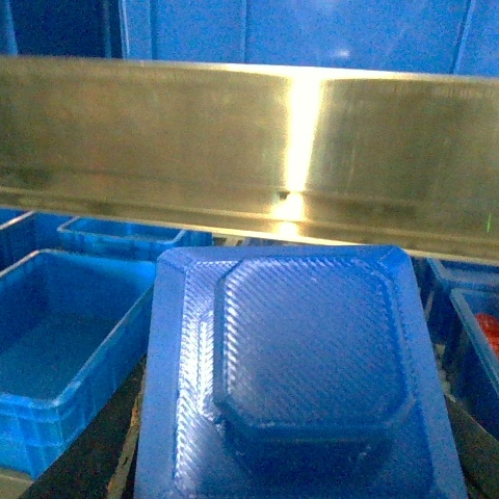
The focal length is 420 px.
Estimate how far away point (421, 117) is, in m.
0.218
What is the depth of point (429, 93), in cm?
21.2
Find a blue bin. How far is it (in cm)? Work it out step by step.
Position in the image: (293, 385)
Opposite edges: (148, 372), (435, 372)
Span in pixels = 435 − 148 = 287 px
Actual span ≈ 4.5 cm
Depth = focal length × actual span ÷ span in pixels = 420 × 4.5 ÷ 287 = 6.6 cm
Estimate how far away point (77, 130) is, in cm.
26.0
